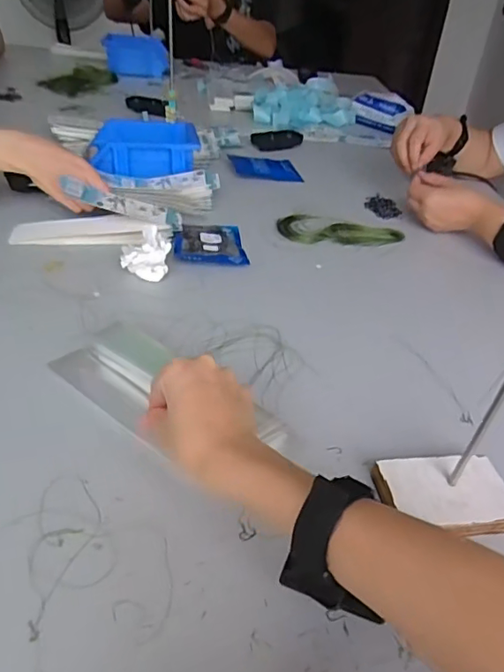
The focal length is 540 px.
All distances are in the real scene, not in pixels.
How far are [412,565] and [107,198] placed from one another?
0.613 m

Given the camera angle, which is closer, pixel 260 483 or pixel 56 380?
pixel 260 483

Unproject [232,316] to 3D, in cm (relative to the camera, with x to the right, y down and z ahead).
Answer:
(-2.2, -2.1, 62.4)

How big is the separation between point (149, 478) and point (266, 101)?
45.62 inches

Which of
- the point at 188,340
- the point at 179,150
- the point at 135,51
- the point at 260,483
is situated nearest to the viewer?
the point at 260,483

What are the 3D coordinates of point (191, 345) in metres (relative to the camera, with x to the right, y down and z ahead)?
(-0.063, 0.011, 0.572)

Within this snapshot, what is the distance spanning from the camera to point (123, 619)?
13.01 inches

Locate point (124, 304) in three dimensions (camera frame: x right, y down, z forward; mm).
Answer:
(-146, -35, 628)

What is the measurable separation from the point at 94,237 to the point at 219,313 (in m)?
0.218

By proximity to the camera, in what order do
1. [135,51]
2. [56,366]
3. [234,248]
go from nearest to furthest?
[56,366]
[234,248]
[135,51]

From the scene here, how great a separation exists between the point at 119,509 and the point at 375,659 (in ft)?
0.679

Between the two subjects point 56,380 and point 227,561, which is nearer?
point 227,561

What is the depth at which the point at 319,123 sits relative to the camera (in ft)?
4.332

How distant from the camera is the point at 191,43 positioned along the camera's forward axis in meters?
1.938

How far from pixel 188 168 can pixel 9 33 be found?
1971mm

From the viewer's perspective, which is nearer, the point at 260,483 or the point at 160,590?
the point at 260,483

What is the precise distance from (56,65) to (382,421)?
1587 mm

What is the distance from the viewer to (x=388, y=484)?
0.420 m

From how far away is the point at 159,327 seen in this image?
1.943 feet

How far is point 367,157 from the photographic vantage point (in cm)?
113.6

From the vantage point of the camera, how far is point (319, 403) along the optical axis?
51.8 centimetres

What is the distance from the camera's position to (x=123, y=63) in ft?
4.967

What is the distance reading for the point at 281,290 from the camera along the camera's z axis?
671 mm
